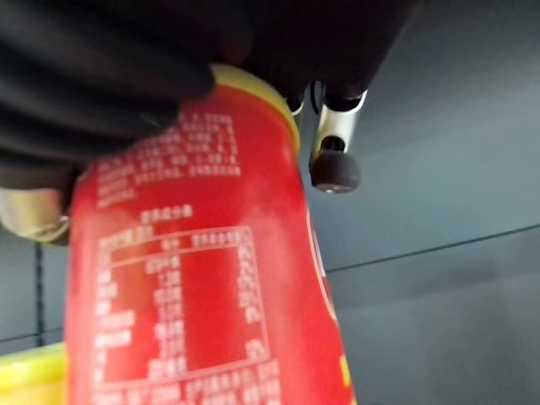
The distance separating the surface at column 306, row 42 and the surface at column 244, row 233 is roughly 5.1 cm.
The surface at column 306, row 42 has a depth from the camera of 6.8 cm.
The picture puts the surface at column 355, row 367 at a depth of 26.2 cm.
The surface at column 486, row 116 appears at a camera distance of 28.1 cm.
The distance of the surface at column 355, row 367 from the surface at column 242, row 219 is about 26.9 cm.
The camera sees the surface at column 242, row 219 at a depth of 6.2 cm.
